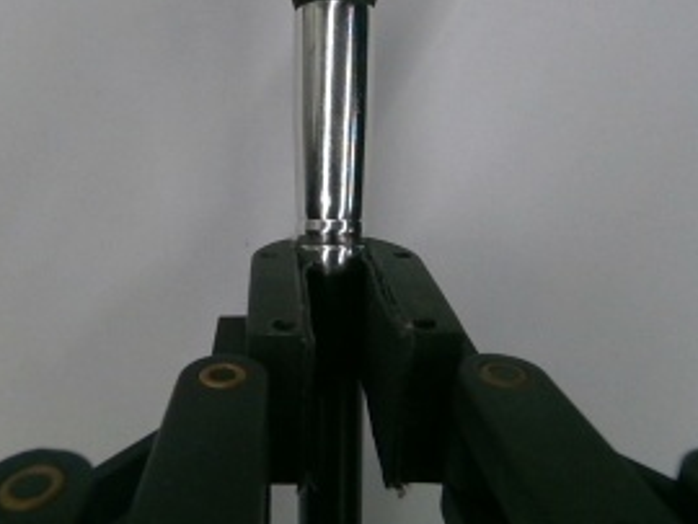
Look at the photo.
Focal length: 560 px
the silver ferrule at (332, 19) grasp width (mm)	10
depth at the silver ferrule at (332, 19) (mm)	81
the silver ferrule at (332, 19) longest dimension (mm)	36
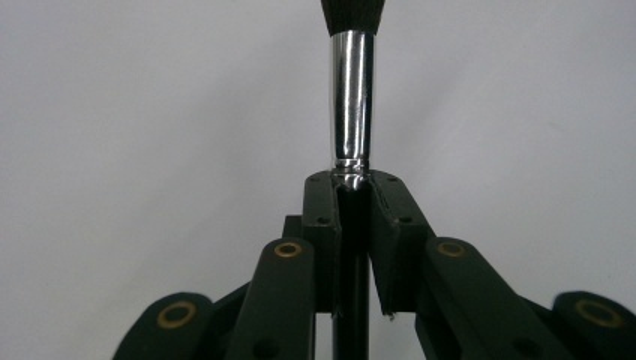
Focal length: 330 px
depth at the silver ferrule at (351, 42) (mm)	80
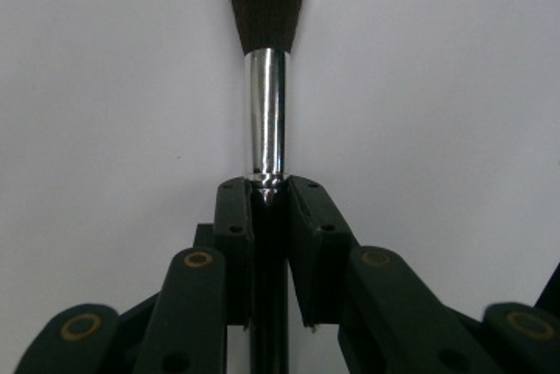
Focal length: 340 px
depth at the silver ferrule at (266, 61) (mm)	87
